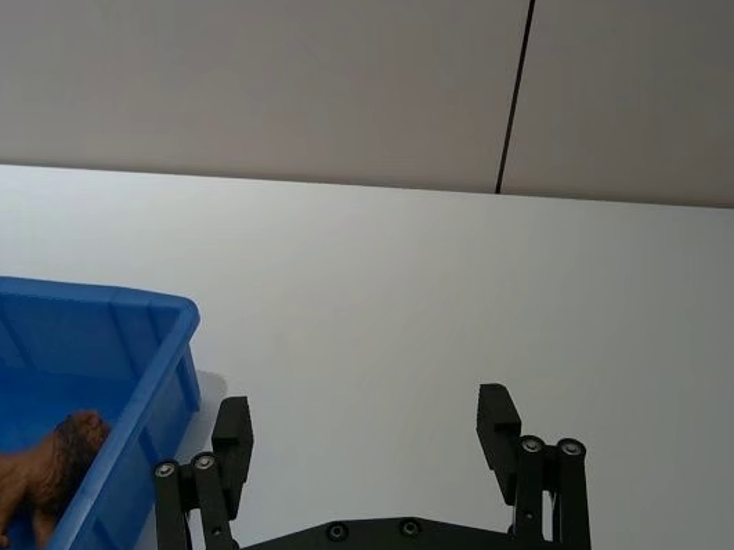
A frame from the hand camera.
1. How far off is the point at (407, 78) from the point at (382, 507), in inches?
13.8
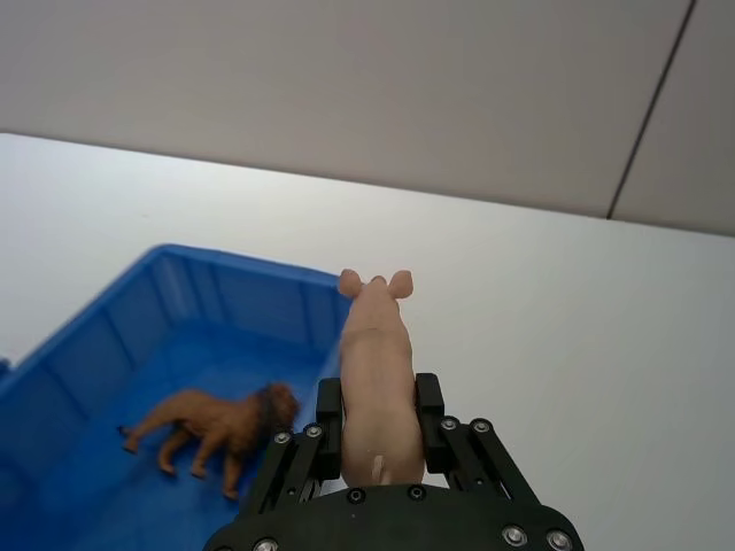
2. How far off is the point at (414, 26) from the point at (248, 126), in inches?
9.3
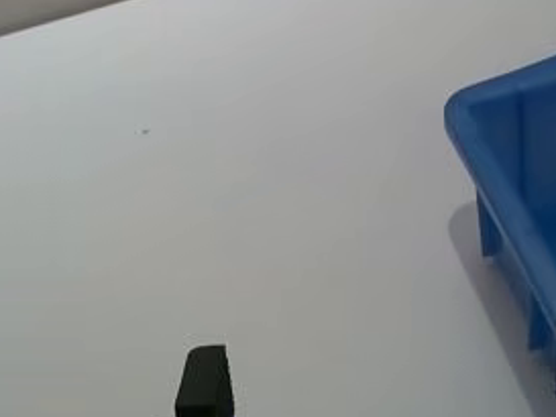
3. How far off is the point at (316, 182) from the point at (269, 363), in inches?
3.5
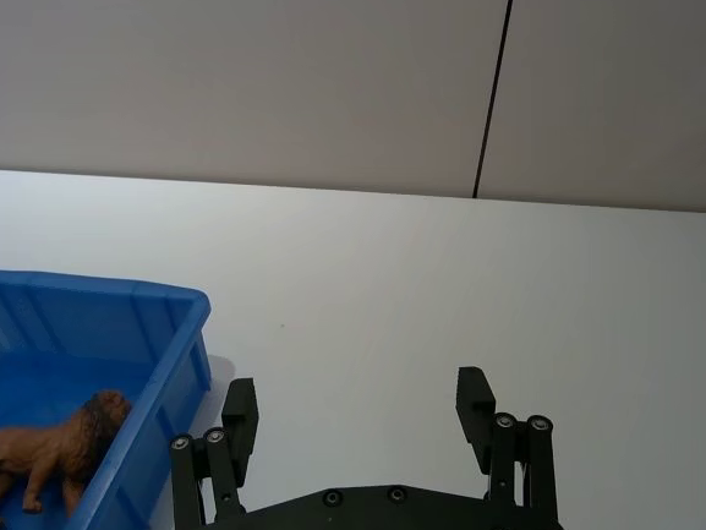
4. How far off is the point at (366, 414) from the point at (421, 182), in inches?
11.6
